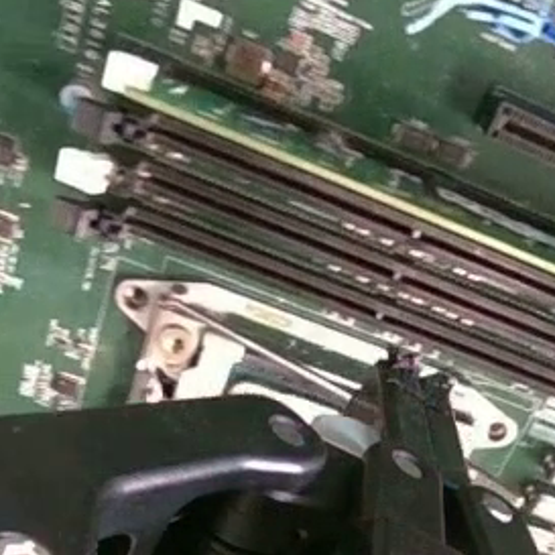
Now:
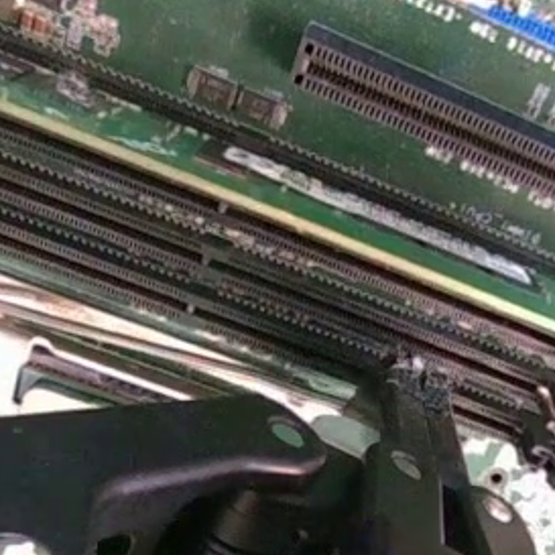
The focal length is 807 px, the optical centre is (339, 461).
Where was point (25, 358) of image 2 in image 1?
[238, 358]
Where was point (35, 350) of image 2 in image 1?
[246, 351]
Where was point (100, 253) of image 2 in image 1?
[306, 269]
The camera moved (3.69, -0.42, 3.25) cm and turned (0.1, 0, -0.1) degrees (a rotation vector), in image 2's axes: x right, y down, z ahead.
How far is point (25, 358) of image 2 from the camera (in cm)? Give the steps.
Same point in image 1: (238, 358)
Lens distortion: small
With the camera's turn undone = (238, 358) rotated by (-0.1, 0, 0.1) degrees = (238, 359)
Disparity in x = 238 − 25 = 213 px
Pixels from centre = 238 − 339 = -101 px
Depth = (focal length × move right − pixels from centre × move ahead) ÷ disparity = (807 × 3.69 − (-101) × 3.25) ÷ 213 = (2977.83 − (-328.25)) ÷ 213 = 3306.08 ÷ 213 = 15.5 cm
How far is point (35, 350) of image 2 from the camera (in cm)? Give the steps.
Same point in image 1: (246, 351)
Lens distortion: small
With the camera's turn undone = (246, 351) rotated by (-0.1, 0, 0.1) degrees = (246, 352)
Disparity in x = 246 − 35 = 211 px
Pixels from centre = 246 − 339 = -93 px
Depth = (focal length × move right − pixels from centre × move ahead) ÷ disparity = (807 × 3.69 − (-93) × 3.25) ÷ 211 = (2977.83 − (-302.25)) ÷ 211 = 3280.08 ÷ 211 = 15.5 cm
